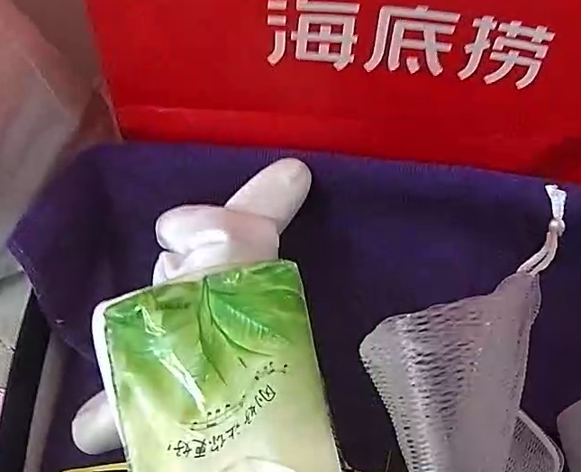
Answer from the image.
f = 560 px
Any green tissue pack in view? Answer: yes
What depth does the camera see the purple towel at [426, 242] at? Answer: roughly 8.8 inches
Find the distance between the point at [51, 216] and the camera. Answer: roughly 7.7 inches
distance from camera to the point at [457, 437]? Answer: roughly 3.9 inches
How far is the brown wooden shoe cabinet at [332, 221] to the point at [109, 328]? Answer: I can't see the brown wooden shoe cabinet here.
